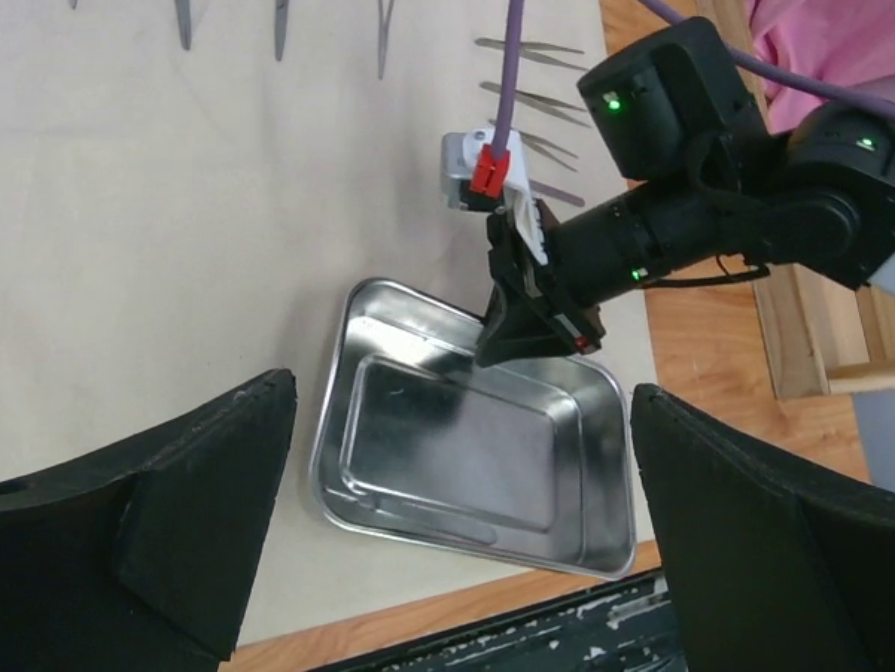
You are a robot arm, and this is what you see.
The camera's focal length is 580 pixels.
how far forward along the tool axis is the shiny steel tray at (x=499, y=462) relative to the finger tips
117 mm
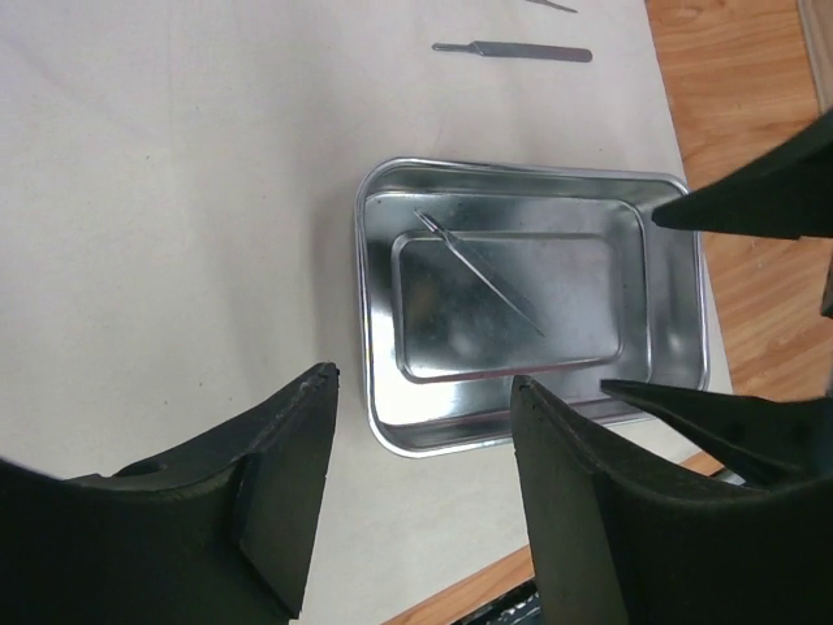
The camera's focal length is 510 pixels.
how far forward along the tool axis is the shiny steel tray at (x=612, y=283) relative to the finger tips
177 mm
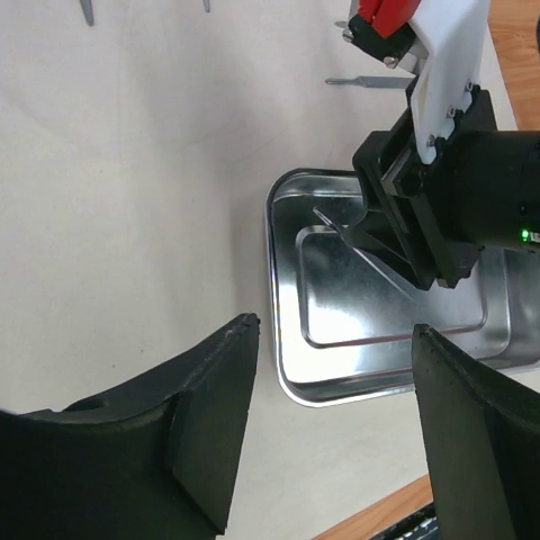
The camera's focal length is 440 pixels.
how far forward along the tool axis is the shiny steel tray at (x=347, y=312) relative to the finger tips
117 mm
